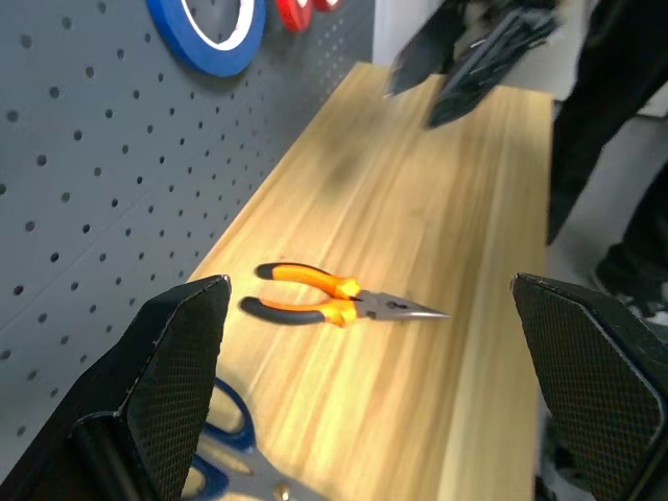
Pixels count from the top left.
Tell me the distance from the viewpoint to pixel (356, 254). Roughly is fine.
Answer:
~0.36 m
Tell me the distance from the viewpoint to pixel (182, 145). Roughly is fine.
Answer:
~0.30 m
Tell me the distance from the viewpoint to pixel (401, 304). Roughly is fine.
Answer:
~0.32 m
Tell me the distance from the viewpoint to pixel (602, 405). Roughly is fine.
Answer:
~0.07 m
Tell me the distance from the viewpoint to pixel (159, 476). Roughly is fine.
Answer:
~0.06 m
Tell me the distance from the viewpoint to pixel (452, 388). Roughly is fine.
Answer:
~0.28 m
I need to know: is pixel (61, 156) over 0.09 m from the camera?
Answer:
yes
